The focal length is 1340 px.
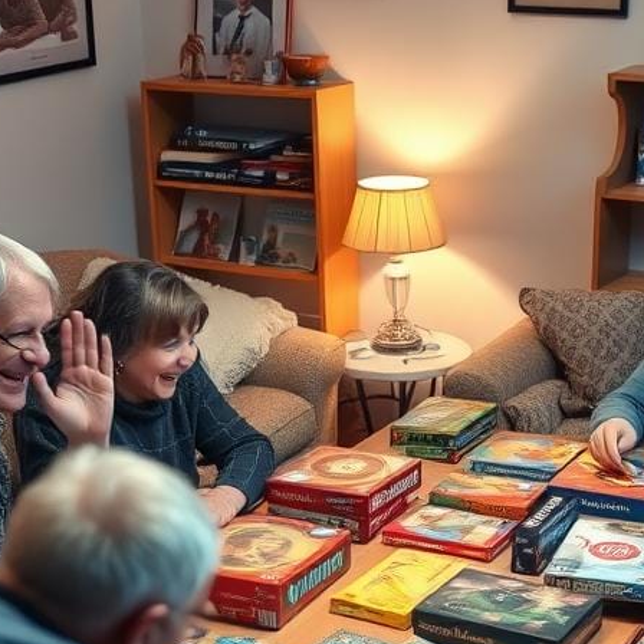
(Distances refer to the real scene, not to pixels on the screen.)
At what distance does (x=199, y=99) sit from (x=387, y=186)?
0.96 meters

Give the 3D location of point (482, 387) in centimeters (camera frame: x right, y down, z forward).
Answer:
(48, 19, 399)

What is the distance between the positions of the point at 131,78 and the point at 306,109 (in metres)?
0.71

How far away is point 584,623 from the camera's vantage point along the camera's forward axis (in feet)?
6.53

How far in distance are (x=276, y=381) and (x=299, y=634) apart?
2.36 metres

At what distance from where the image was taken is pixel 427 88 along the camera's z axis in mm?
4854

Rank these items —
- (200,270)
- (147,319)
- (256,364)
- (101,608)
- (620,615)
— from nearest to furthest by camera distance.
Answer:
(101,608)
(620,615)
(147,319)
(256,364)
(200,270)

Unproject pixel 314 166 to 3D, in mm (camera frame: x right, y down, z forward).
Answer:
(-23, -540, 4798)

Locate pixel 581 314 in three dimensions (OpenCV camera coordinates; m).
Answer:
(0.82, -0.03, 4.24)

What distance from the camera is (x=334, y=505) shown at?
2436 mm

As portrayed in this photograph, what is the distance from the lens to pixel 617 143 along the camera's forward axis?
4.37 metres

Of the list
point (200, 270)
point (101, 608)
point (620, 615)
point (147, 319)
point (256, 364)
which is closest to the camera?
point (101, 608)

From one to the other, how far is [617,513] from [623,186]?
2.20 m

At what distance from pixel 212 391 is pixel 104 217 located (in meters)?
2.45

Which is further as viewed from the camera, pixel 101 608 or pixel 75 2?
pixel 75 2

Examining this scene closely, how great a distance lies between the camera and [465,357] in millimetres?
4532

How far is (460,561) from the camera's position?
2.27 m

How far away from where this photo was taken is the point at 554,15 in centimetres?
456

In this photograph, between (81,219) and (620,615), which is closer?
(620,615)

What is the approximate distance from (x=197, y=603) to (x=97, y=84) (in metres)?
3.99

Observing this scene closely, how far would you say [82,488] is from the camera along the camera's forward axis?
1.31 meters

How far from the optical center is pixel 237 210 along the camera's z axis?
5.10 metres

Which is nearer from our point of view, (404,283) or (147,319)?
(147,319)
